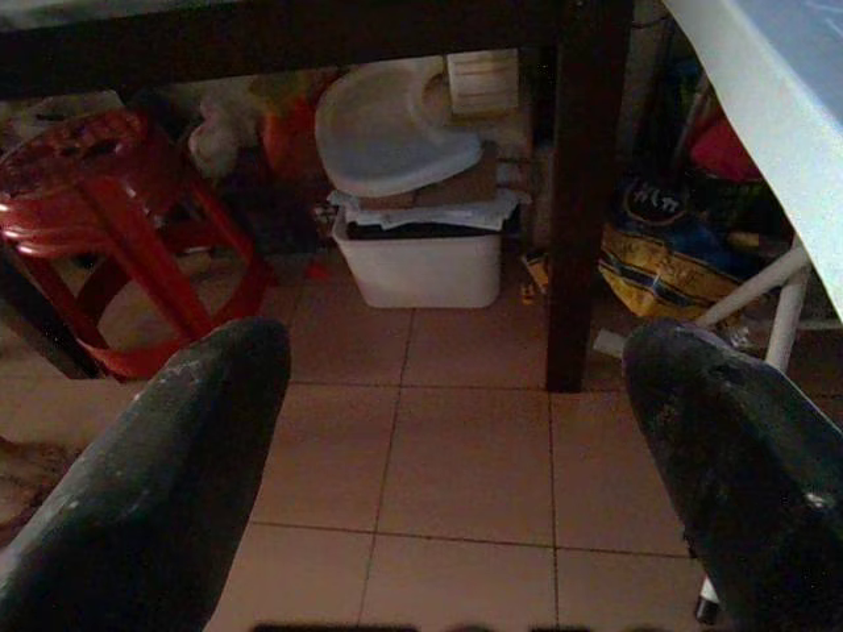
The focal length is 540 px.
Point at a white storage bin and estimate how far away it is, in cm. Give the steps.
Location: (443, 270)
Edges: (345, 258), (499, 279)
Apparent size = sqrt((499 - 345)^2 + (279 - 258)^2) = 155 px
Physical size ≈ 29.4 cm
Distance from the camera = focal length * physical size / apparent size = 540 * 29.4 / 155 = 102.4 cm
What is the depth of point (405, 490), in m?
0.87
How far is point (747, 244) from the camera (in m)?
0.81
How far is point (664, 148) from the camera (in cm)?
106.0
